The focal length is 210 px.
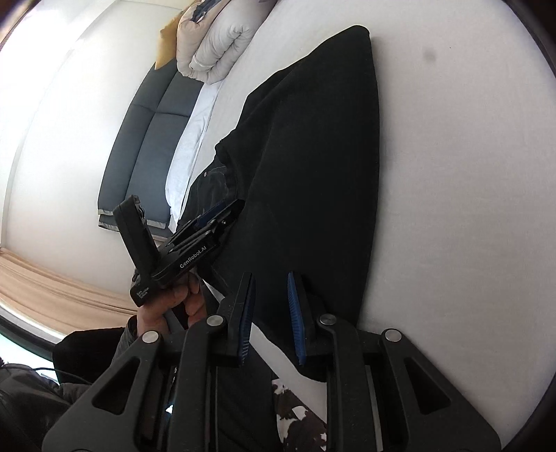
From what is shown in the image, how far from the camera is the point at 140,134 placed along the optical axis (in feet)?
4.507

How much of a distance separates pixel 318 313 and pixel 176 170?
1.297 m

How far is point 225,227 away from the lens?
9.31 inches

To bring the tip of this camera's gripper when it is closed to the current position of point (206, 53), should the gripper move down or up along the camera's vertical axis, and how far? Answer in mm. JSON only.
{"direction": "up", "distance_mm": 952}

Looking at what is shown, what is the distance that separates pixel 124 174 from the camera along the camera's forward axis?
1.324m

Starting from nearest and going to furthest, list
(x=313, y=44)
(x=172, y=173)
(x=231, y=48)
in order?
(x=313, y=44) → (x=231, y=48) → (x=172, y=173)

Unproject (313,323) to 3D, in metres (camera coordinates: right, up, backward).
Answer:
(0.016, -0.040, -0.081)

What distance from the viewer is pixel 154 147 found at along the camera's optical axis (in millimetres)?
1423

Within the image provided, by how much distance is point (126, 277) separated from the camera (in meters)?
1.445

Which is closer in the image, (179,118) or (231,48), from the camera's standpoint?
(231,48)

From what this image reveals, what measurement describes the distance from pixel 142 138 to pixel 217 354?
1829 mm

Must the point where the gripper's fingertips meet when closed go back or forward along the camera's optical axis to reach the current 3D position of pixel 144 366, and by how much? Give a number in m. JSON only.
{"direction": "back", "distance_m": 0.078}

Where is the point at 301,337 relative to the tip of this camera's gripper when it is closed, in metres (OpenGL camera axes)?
(0.009, -0.007, 0.054)

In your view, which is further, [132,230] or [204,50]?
[204,50]

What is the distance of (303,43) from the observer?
0.691 ft

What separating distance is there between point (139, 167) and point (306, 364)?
1.747 metres

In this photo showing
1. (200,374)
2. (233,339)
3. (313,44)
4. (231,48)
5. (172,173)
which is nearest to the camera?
(200,374)

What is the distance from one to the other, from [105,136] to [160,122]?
21.79 inches

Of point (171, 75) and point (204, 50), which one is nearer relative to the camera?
point (204, 50)

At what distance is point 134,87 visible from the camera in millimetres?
1384

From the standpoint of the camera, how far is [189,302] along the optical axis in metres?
0.241

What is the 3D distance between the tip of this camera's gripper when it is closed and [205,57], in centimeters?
125.7

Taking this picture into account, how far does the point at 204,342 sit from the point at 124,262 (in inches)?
72.42

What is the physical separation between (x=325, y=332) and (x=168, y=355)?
0.061 meters

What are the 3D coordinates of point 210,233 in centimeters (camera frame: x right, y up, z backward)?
(-6.5, -0.7, -21.5)

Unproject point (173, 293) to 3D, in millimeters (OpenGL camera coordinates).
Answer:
(-118, -79, -225)

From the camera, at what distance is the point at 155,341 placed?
6.5cm
